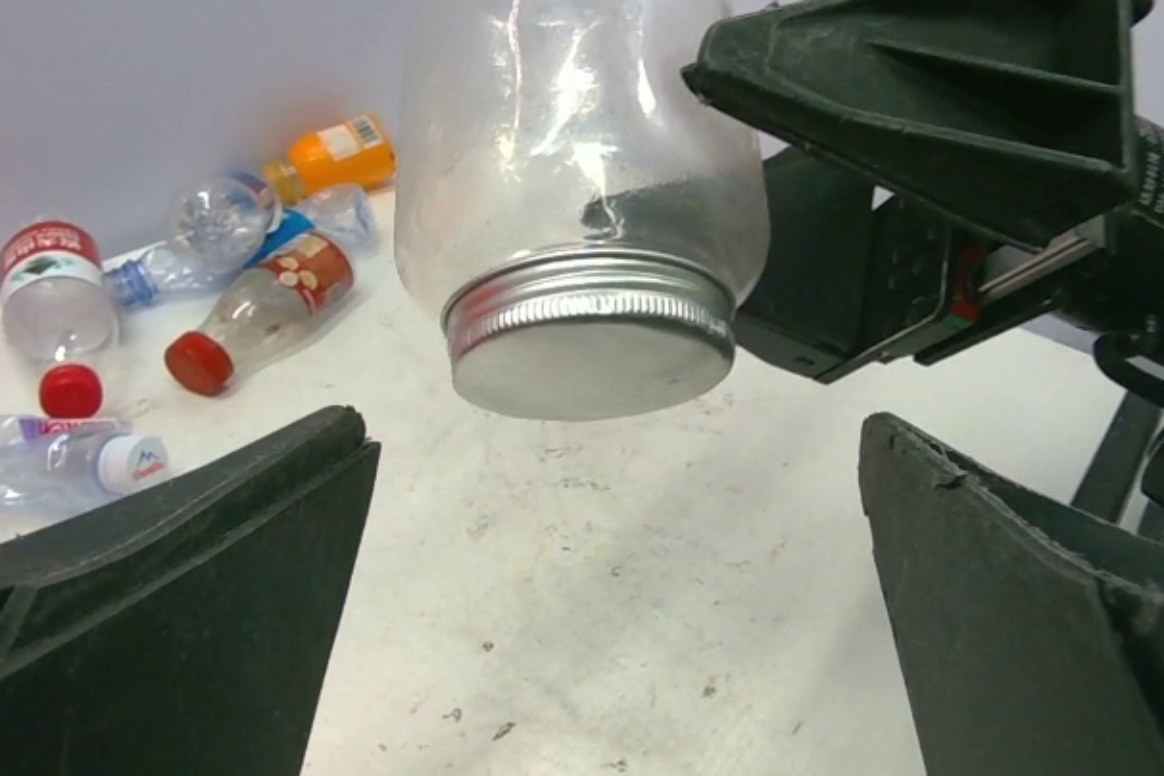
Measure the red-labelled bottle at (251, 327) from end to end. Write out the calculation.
Physical span ≈ 14.2 cm
Edges: (190, 389), (334, 245)
Span in the image = √((334 - 190)² + (389 - 245)²) = 204 px
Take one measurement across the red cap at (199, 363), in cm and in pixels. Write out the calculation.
Physical span ≈ 4.1 cm
Edges: (173, 341), (225, 384)
Span in the image = √((225 - 173)² + (384 - 341)²) = 67 px
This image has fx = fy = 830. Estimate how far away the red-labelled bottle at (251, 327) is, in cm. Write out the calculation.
Depth = focal length · physical span / span in the image = 830 · 14.2 / 204 = 57.8 cm
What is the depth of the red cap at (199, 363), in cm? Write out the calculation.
Depth = focal length · physical span / span in the image = 830 · 4.1 / 67 = 50.8 cm
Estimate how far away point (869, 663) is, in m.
0.407
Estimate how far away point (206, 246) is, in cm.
60.1
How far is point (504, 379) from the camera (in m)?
0.151
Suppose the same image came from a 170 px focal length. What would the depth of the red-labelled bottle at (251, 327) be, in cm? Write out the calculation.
Depth = focal length · physical span / span in the image = 170 · 14.2 / 204 = 11.8 cm
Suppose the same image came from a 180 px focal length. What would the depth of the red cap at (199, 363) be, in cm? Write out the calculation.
Depth = focal length · physical span / span in the image = 180 · 4.1 / 67 = 11.0 cm
